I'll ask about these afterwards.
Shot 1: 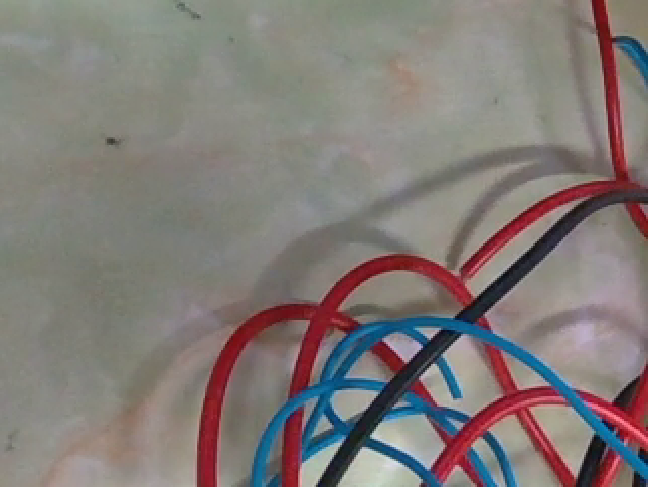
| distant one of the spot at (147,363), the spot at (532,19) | The spot at (532,19) |
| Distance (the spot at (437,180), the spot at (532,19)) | 53 millimetres |
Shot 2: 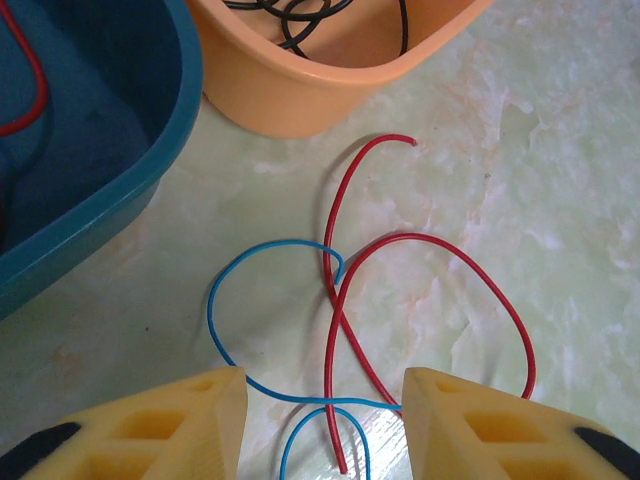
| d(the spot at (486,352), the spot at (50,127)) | 218 millimetres |
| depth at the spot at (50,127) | 147 millimetres |
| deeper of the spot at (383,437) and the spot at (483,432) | The spot at (383,437) |
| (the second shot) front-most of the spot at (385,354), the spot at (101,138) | The spot at (101,138) |
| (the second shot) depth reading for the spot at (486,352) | 199 millimetres |
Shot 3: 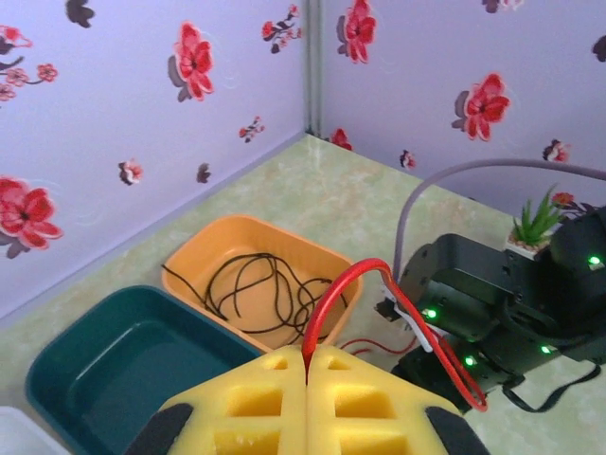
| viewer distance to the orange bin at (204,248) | 540 millimetres |
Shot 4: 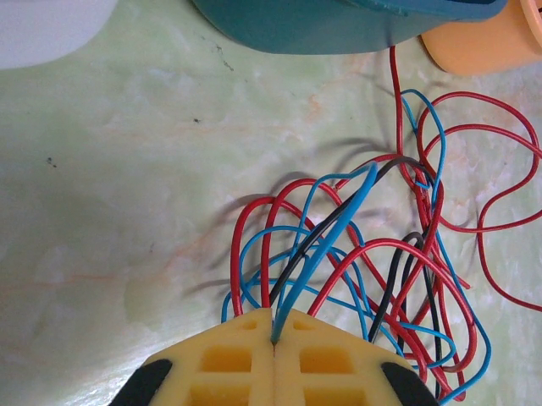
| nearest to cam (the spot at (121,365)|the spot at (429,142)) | The spot at (121,365) |
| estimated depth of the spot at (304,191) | 163 millimetres |
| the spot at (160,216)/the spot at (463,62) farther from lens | The spot at (463,62) |
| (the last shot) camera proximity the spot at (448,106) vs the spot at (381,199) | The spot at (381,199) |
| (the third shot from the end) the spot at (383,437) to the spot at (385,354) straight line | 35 millimetres |
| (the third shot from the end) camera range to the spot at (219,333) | 155 millimetres |
